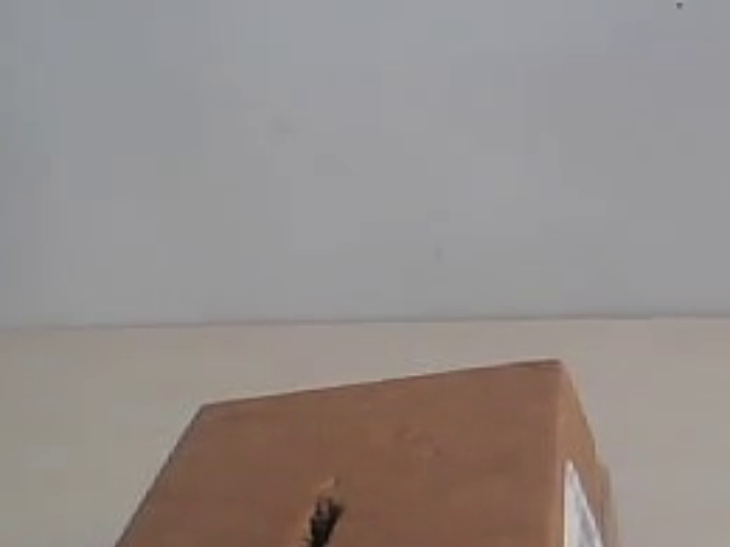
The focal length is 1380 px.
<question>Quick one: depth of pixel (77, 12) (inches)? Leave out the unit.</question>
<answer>33.1</answer>
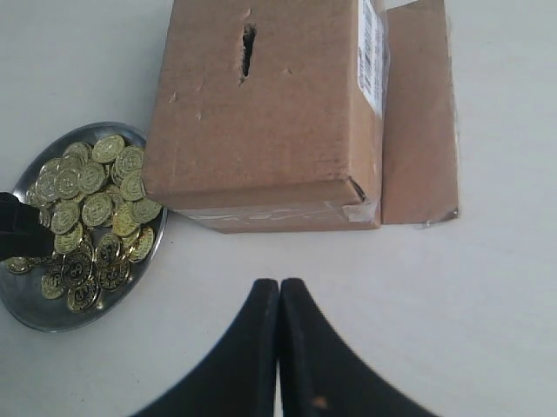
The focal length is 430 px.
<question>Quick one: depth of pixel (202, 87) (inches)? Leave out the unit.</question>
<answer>11.0</answer>
